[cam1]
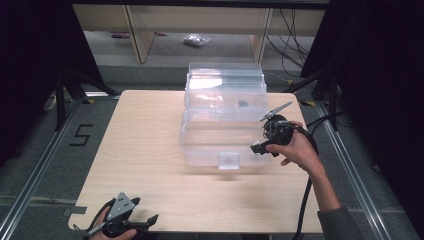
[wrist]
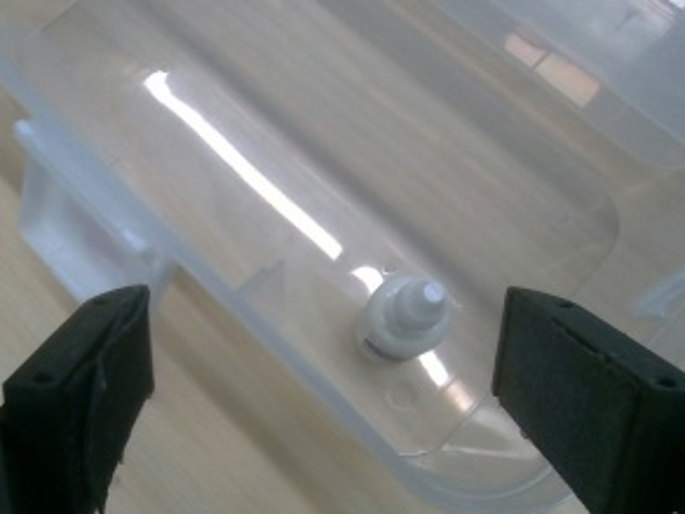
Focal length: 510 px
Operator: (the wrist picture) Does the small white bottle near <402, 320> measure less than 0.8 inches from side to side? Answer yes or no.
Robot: No
